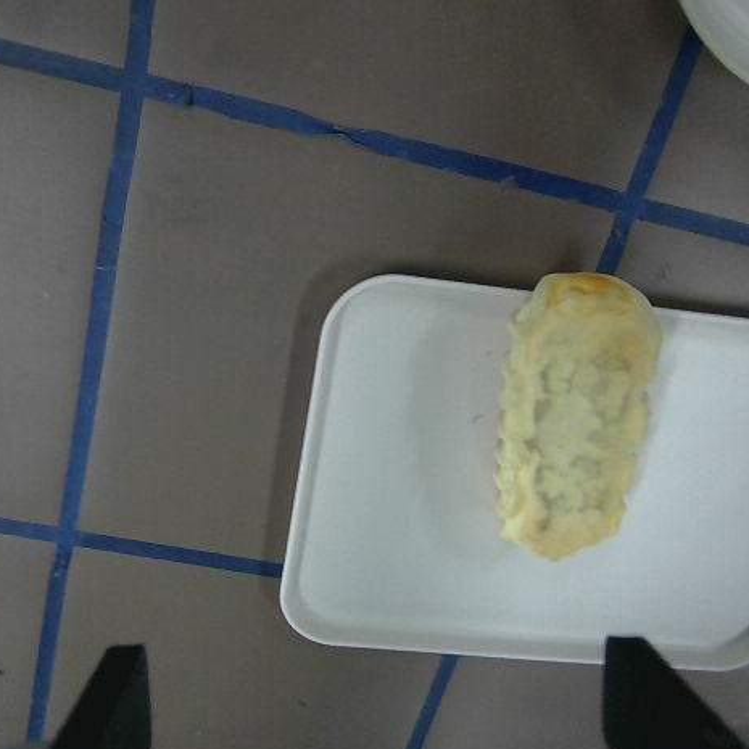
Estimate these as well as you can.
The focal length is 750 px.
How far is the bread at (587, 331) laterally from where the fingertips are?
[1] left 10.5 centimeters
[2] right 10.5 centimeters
[2] right 10.5 centimeters
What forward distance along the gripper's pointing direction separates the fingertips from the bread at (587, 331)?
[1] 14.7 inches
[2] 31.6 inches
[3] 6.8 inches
[3] 6.8 inches
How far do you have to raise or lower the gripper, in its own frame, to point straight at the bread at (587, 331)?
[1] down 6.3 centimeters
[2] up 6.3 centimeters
[2] up 6.3 centimeters
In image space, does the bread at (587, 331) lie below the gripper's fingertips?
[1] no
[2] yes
[1] no
